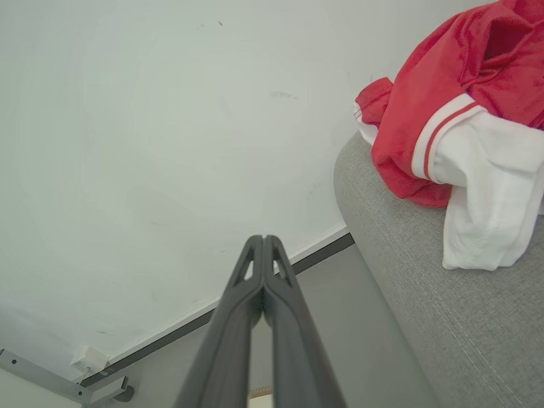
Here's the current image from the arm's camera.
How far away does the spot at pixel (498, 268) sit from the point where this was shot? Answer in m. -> 0.178 meters
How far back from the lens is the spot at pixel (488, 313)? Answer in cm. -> 17.1 centimeters
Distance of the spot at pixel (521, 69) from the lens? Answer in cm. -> 18.6 centimeters
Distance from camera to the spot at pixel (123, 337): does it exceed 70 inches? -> No
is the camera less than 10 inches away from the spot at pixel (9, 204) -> No
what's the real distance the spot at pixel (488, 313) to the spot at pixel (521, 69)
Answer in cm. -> 16.3 centimeters
